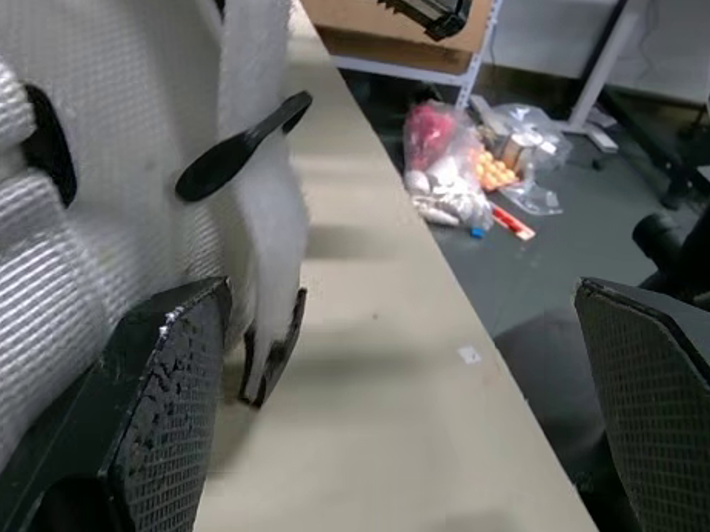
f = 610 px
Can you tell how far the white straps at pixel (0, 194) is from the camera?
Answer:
6.5cm
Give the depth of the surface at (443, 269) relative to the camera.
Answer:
18.4cm
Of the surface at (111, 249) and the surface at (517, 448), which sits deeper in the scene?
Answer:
the surface at (517, 448)
